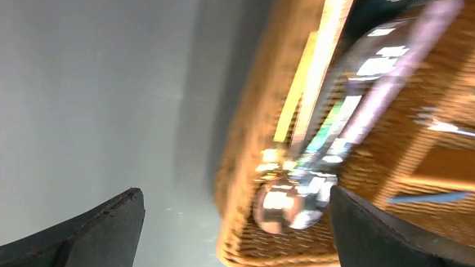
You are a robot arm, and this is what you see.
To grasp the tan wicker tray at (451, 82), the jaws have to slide right.
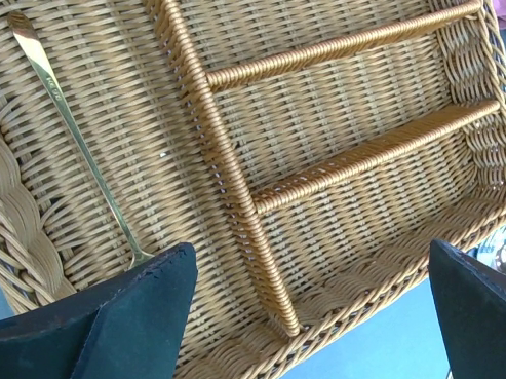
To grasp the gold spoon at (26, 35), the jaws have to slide left.
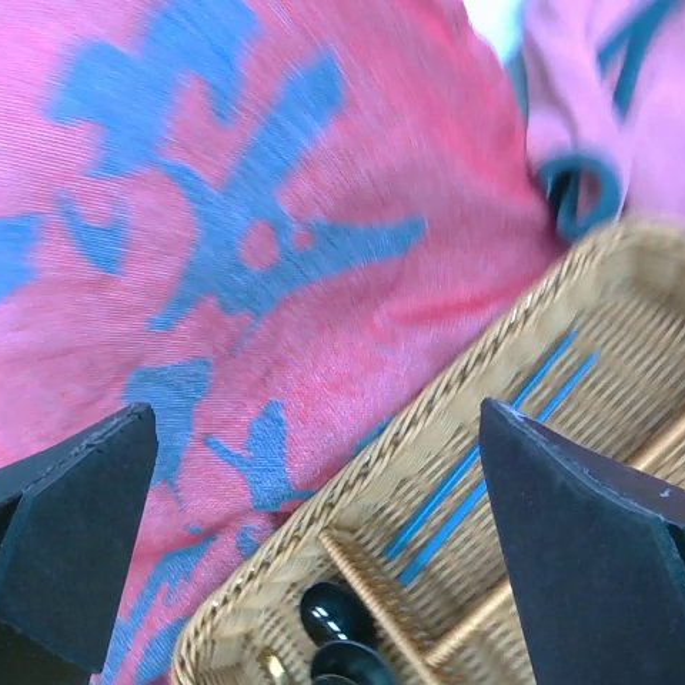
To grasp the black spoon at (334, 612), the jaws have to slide right.
